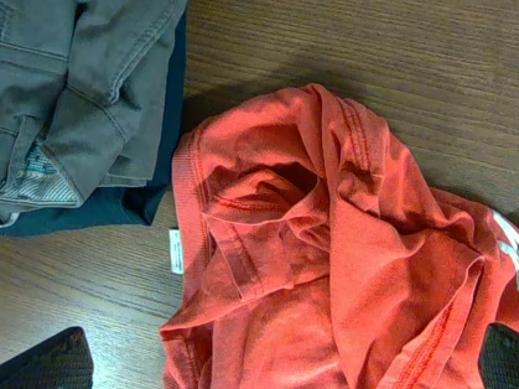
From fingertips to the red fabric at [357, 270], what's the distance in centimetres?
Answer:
Estimated at 15.5 centimetres.
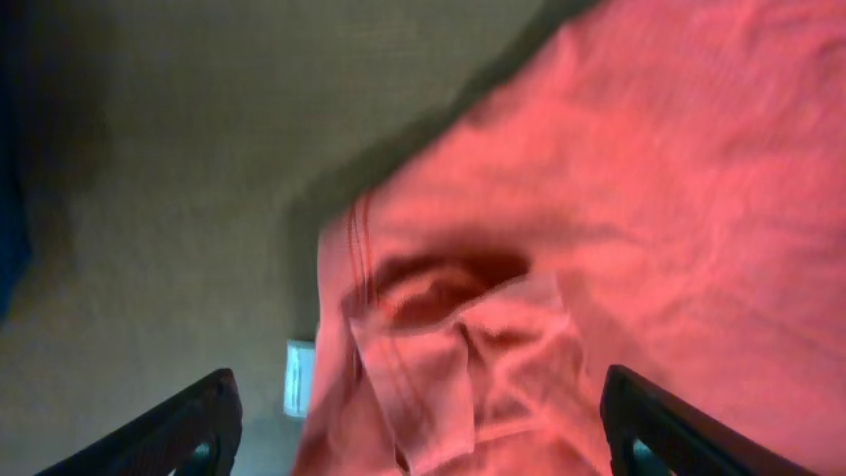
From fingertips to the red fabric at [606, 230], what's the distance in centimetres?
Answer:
Estimated at 14.5 centimetres.
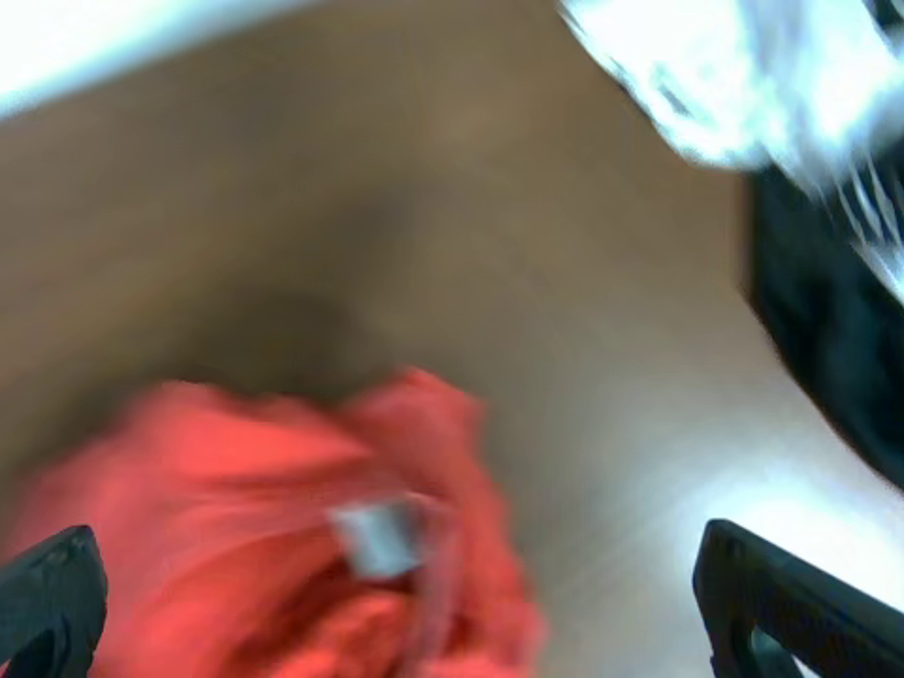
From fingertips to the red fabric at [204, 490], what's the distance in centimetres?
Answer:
Estimated at 19.3 centimetres.
